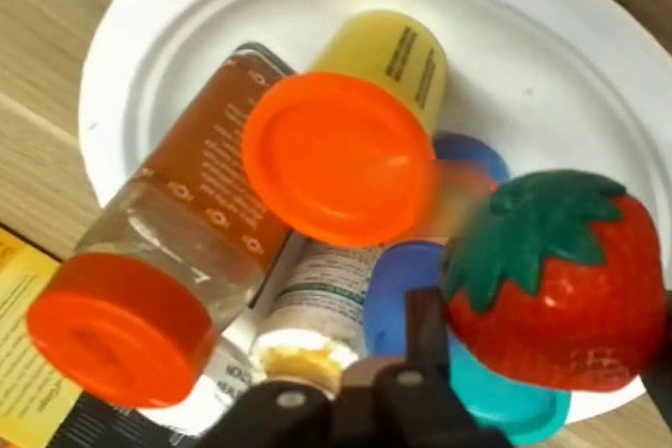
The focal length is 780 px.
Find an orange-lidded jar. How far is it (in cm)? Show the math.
Location: (142, 298)
Opposite edges: (126, 183), (262, 281)
Span in the image = √((262 - 126)² + (281 - 183)²) = 168 px
True span ≈ 4.3 cm
Depth = focal length × true span / span in the image = 780 × 4.3 / 168 = 20.0 cm
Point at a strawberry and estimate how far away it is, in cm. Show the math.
Location: (556, 296)
Opposite edges: (443, 280), (662, 280)
Span in the image = 662 - 443 = 219 px
True span ≈ 4.4 cm
Depth = focal length × true span / span in the image = 780 × 4.4 / 219 = 15.7 cm
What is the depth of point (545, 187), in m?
0.166
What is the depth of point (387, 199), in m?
0.206
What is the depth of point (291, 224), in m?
0.218
